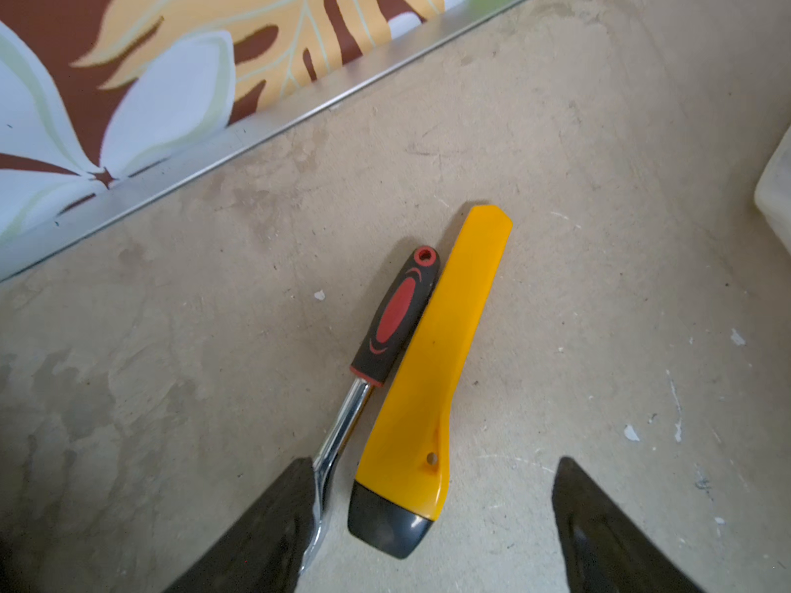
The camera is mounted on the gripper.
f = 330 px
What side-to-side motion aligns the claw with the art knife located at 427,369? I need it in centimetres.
left: 0.4 cm

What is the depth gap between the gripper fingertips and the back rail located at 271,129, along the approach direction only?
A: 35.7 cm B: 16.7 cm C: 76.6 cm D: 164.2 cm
B

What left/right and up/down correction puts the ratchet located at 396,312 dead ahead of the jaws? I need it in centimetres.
left: 1.8 cm; up: 1.0 cm

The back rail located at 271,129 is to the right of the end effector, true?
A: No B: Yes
A

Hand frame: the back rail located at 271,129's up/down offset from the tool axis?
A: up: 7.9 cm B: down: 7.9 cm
A

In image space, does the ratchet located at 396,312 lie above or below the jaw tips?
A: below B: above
B

